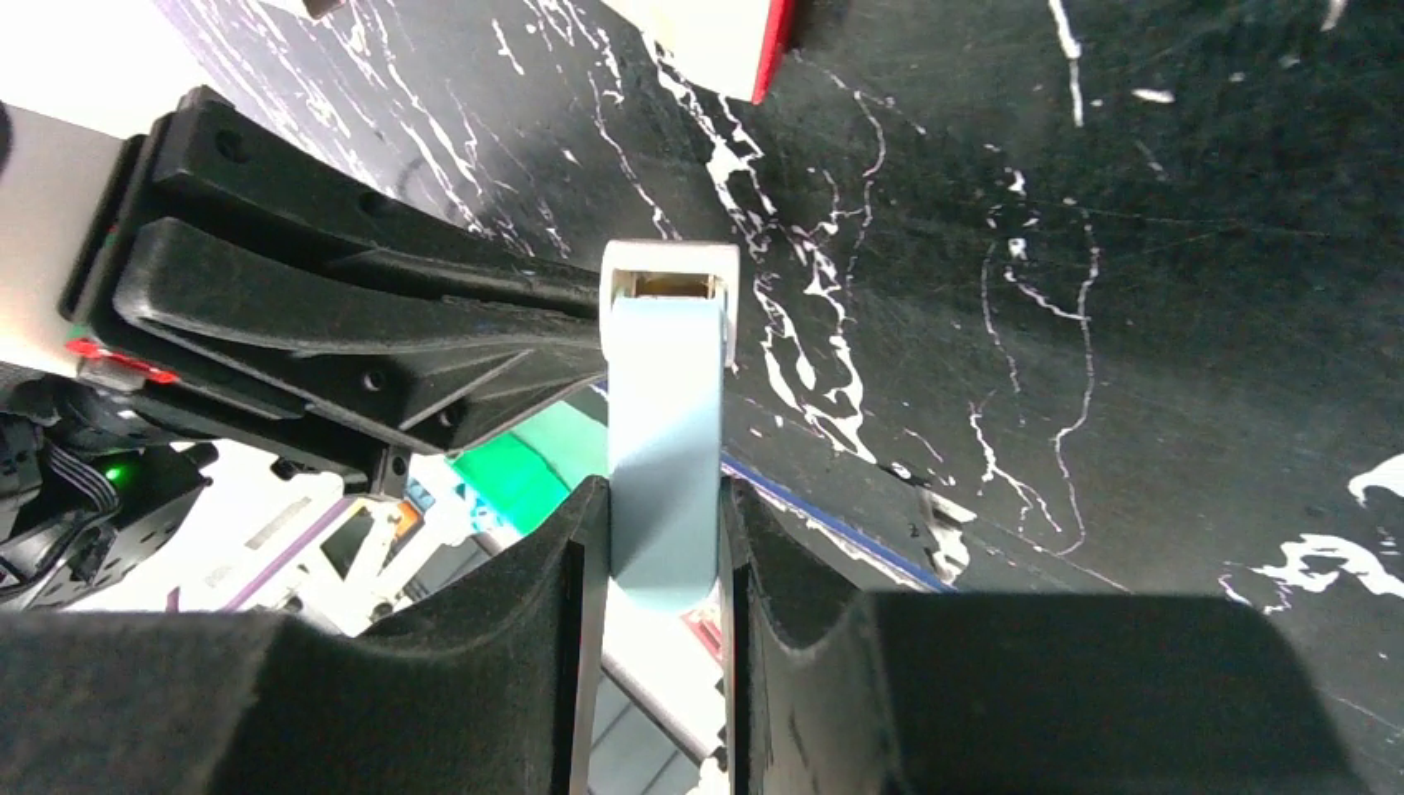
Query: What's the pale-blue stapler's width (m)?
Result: 0.020 m
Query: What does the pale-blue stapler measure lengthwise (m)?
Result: 0.070 m
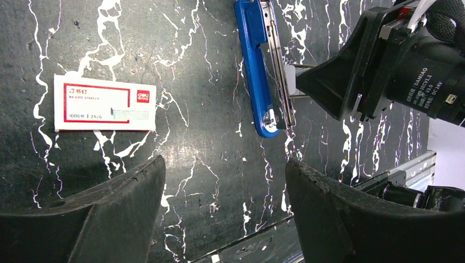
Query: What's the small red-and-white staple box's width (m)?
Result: 0.036 m
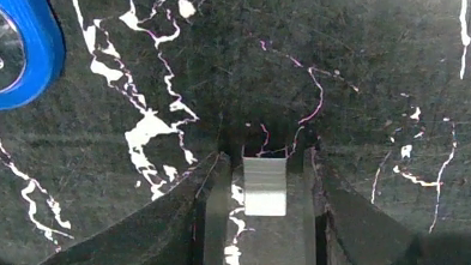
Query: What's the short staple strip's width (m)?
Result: 0.013 m
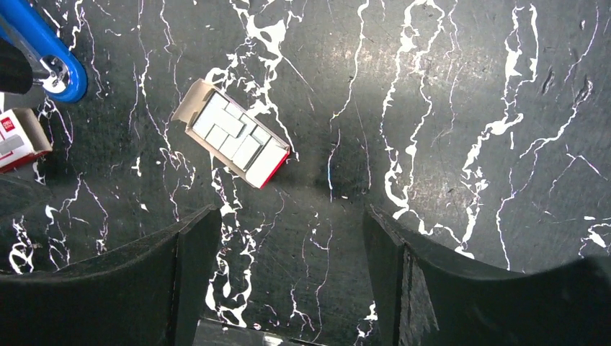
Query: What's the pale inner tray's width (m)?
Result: 0.034 m
